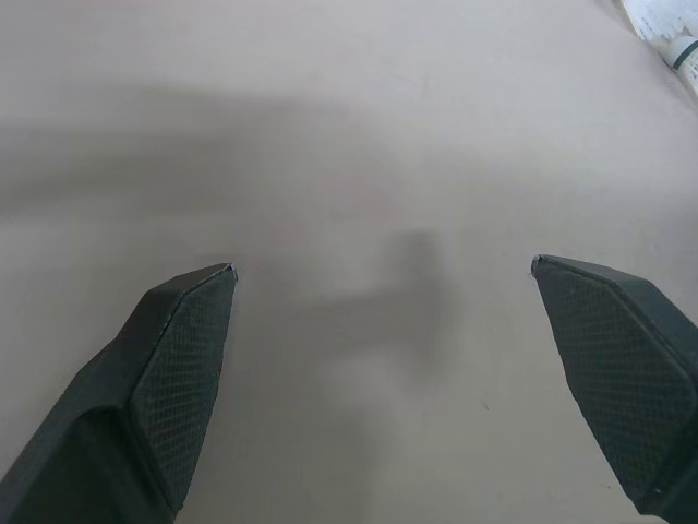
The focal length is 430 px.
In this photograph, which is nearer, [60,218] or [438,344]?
[60,218]

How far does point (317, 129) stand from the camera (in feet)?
0.488

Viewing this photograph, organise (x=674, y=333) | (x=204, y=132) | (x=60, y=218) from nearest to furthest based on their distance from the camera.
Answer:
(x=674, y=333) < (x=60, y=218) < (x=204, y=132)

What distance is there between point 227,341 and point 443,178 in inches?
4.21

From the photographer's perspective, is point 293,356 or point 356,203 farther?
point 356,203

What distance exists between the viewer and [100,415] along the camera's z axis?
0.055 m

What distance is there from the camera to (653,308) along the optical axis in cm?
6.7

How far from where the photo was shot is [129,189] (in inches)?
4.20

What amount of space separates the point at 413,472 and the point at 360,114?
0.123m

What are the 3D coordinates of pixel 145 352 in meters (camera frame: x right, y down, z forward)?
(-0.030, 0.013, 0.062)

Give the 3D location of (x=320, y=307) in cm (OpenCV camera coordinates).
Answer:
(-0.8, 1.2, 11.5)

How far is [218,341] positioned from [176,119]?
0.070 metres

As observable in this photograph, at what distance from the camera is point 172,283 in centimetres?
8.1

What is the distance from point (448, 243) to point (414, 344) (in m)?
0.043

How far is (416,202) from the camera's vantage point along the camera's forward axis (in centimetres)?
15.3

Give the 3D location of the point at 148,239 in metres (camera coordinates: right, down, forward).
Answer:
(-0.048, -0.005, 0.101)

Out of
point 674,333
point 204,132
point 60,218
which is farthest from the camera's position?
point 204,132

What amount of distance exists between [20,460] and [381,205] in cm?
11.4

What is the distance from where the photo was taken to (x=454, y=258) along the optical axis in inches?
5.80

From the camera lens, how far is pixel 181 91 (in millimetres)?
130

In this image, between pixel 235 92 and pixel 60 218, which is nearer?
pixel 60 218

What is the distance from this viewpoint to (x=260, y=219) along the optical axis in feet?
0.394

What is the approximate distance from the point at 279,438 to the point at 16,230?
2.78 inches
